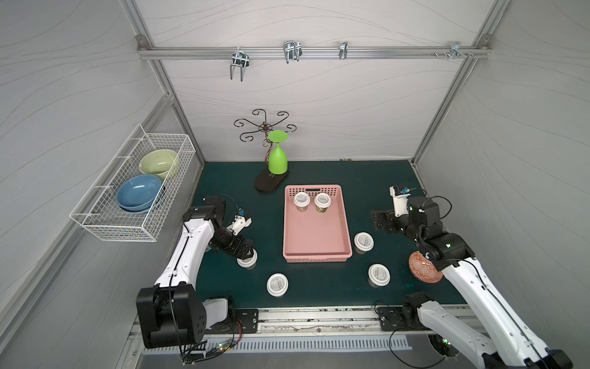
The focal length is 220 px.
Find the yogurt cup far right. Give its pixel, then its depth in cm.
(322, 200), 99.7 cm
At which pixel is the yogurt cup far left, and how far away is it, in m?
(302, 199), 0.992 m
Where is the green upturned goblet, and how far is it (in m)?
(278, 167), 0.931 m
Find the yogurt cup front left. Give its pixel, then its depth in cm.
(277, 285), 76.5 cm
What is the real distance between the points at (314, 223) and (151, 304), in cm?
68.2
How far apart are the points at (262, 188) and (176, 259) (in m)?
0.652
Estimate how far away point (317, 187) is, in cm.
102.2
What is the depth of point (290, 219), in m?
0.997
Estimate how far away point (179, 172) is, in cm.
72.5
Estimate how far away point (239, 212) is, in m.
0.759
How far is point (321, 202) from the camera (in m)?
0.979
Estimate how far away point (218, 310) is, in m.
0.593
